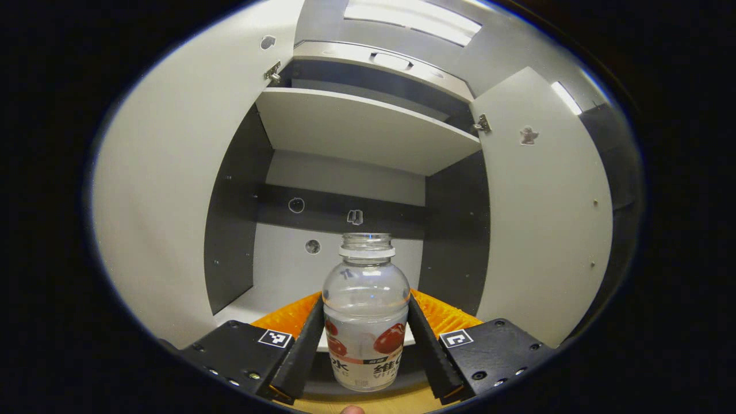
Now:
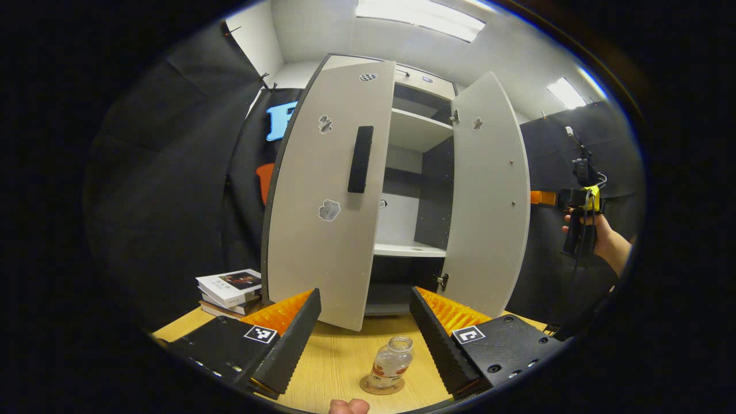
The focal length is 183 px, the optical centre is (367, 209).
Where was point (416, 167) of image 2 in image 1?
[417, 197]
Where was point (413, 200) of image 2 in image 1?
[415, 243]
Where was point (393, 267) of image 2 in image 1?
hidden
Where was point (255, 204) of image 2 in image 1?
hidden
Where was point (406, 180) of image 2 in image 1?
[405, 217]
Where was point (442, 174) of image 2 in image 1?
[464, 210]
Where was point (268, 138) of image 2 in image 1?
hidden
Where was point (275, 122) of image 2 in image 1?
hidden
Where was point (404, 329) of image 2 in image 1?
[410, 391]
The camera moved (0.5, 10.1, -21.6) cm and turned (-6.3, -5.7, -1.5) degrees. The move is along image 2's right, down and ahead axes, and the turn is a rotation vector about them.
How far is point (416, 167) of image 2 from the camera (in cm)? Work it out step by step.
Same point in image 1: (417, 197)
Lens distortion: too large to triangulate
Estimated depth ≈ 71.8 cm
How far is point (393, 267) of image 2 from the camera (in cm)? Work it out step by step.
Same point in image 1: hidden, so can't triangulate
Estimated depth ≈ 70.1 cm
